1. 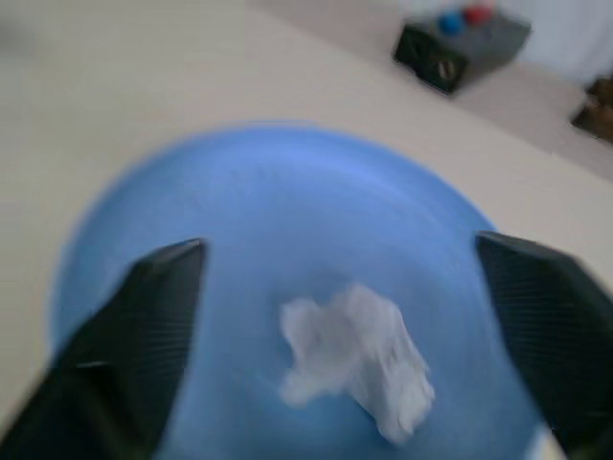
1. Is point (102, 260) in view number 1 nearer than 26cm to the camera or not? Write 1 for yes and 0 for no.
1
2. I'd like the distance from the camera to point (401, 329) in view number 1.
16.2cm or so.
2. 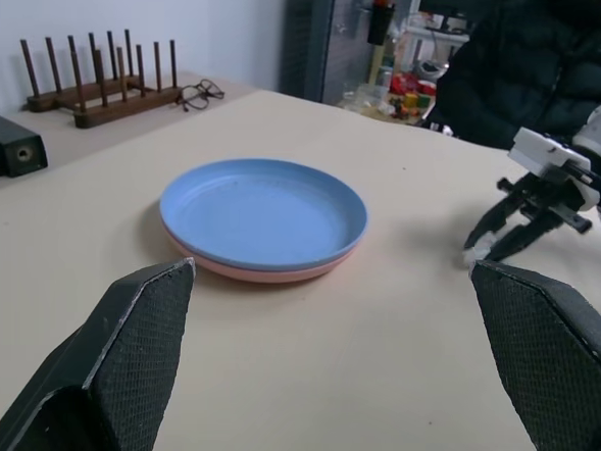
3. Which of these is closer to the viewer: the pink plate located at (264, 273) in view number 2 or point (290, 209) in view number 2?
The pink plate located at (264, 273) in view number 2 is closest.
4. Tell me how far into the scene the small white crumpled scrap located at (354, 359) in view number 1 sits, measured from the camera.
Looks like 15.5cm.
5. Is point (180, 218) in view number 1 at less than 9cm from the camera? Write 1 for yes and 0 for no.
0
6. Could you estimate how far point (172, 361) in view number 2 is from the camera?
Roughly 8.7cm from the viewpoint.
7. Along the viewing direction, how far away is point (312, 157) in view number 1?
Roughly 22.7cm.
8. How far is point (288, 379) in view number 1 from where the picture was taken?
Maybe 14.5cm.
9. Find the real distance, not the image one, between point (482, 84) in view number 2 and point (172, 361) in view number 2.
About 116.0cm, straight-line.
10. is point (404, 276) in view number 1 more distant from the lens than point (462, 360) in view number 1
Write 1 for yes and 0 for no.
1
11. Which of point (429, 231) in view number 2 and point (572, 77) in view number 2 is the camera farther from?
That's point (572, 77) in view number 2.
